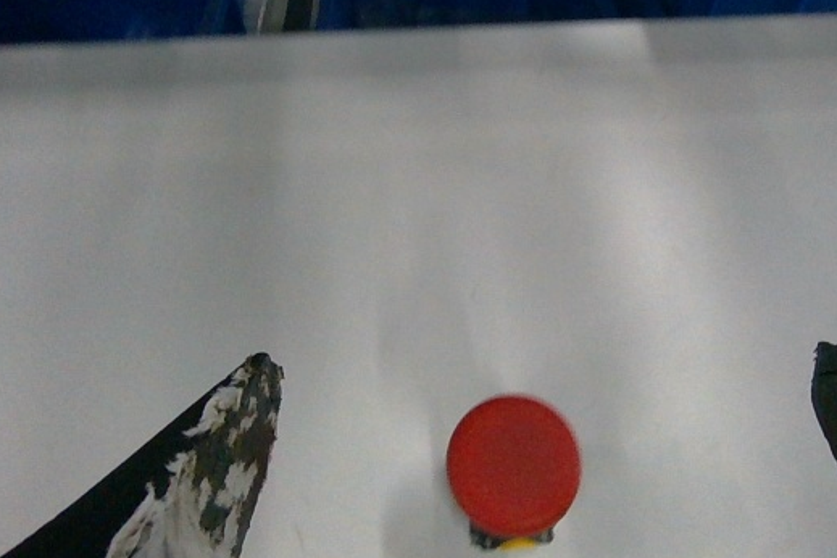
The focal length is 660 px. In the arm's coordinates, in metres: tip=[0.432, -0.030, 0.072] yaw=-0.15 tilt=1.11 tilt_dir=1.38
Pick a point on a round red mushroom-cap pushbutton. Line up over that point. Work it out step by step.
Round red mushroom-cap pushbutton: pixel (512, 453)
Going straight down, the gripper lands at: (517, 489)
Offset right in the picture ≈ -0.001 m
Offset up in the picture ≈ 0.009 m
Picture right, in the arm's axes = (cos(yaw), sin(yaw)) = (cos(-0.15), sin(-0.15)) = (0.989, -0.149)
Picture up, in the arm's axes = (-sin(yaw), cos(yaw)) = (0.149, 0.989)
Move = offset right · picture right + offset up · picture up = -0.001 · (0.989, -0.149) + 0.009 · (0.149, 0.989) = (0.000, 0.009) m
Target = tip + move = (0.432, -0.030) + (0.000, 0.009) = (0.432, -0.021) m
Length of the move = √(0.000² + 0.009²) = 0.009 m
Lined up already (within 0.02 m)? 0.009 < 0.02, so yes
